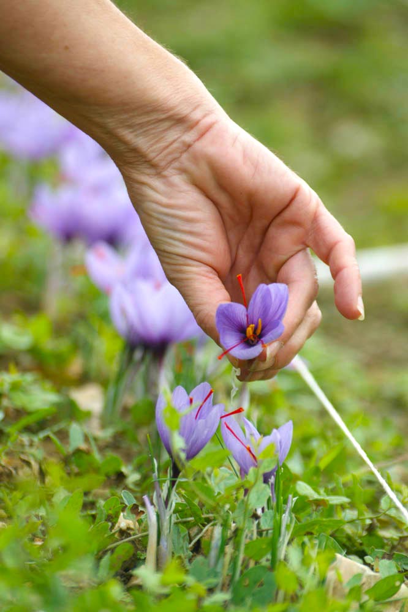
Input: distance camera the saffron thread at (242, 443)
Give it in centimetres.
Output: 57.0
